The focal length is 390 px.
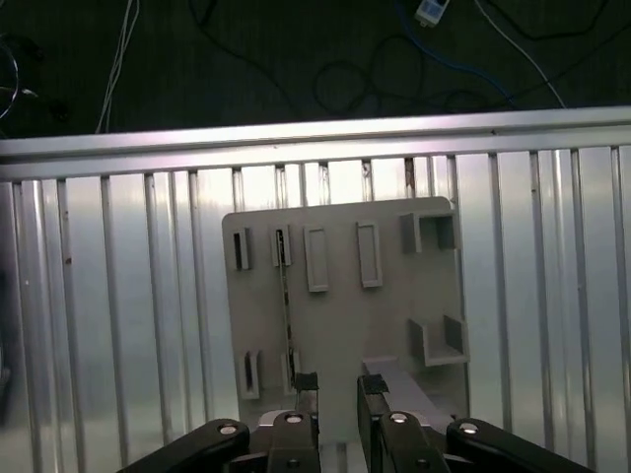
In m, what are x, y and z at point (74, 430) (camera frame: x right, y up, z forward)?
(-0.219, -0.172, 0.351)

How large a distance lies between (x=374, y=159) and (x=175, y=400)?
0.941 ft

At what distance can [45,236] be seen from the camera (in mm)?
350

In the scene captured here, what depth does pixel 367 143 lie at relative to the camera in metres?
0.36

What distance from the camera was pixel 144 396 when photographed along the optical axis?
0.35 meters

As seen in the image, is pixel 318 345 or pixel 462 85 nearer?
pixel 318 345

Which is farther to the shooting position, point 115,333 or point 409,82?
point 409,82

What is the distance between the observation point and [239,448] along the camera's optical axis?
0.329 ft

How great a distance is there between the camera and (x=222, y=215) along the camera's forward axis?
35.5cm

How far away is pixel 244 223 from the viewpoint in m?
0.35

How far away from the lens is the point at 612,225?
36.6 centimetres

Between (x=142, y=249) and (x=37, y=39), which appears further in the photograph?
(x=37, y=39)

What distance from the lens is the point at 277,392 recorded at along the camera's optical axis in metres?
0.35

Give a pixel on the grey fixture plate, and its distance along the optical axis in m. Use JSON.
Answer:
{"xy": [394, 325], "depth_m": 0.351}

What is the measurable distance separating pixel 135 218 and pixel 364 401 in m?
0.29

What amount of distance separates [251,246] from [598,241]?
12.83 inches

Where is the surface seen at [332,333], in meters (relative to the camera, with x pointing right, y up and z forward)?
(0.016, -0.083, 0.350)

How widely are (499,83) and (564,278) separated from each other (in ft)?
3.40
